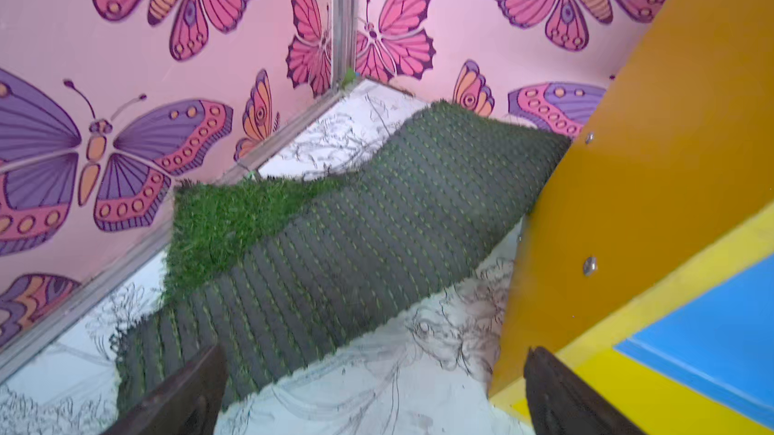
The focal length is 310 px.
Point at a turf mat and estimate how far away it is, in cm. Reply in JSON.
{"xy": [380, 229], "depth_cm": 28.9}
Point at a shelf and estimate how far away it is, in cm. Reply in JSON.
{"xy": [665, 134], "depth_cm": 14.8}
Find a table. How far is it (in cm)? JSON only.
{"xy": [380, 420], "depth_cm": 23.0}
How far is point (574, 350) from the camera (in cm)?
15.9
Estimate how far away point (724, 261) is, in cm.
9.9
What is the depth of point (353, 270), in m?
0.260
